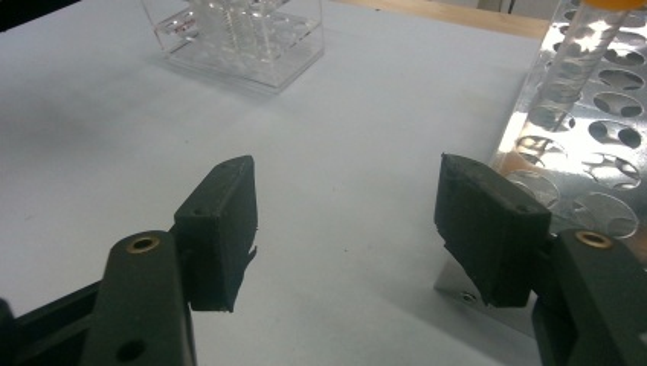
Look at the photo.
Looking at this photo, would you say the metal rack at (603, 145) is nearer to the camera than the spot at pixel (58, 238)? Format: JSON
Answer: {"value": true}
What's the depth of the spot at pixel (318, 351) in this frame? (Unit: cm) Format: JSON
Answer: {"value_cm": 15.7}
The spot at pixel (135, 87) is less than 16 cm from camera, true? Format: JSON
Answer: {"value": false}
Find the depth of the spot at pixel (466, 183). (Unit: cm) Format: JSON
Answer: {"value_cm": 8.6}
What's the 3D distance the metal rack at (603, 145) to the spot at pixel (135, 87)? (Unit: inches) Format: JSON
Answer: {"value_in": 14.1}
